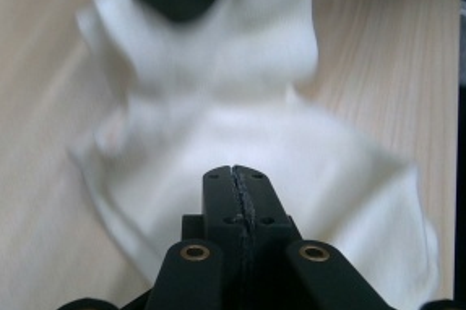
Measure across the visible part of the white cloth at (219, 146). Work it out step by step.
Real size ≈ 12.1 cm
Edge pixels: (75, 146), (377, 146)
Apparent size = 377 − 75 = 302 px
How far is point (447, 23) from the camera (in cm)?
18.0
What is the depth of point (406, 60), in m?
0.167
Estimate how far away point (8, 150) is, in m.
0.128
